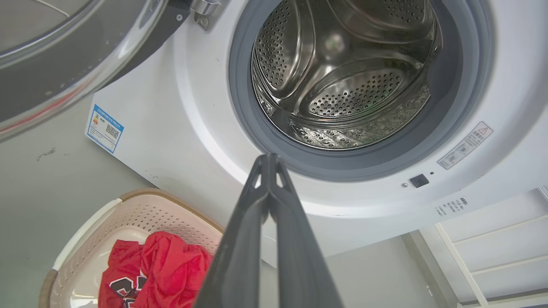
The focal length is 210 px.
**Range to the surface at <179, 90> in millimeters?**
335

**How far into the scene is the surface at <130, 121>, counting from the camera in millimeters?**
404

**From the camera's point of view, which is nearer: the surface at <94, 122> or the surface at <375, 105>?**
surface at <94, 122>

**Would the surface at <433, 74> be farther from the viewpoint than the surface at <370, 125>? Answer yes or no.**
no

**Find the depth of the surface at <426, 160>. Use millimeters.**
328

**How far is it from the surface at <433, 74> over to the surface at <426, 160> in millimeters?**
131

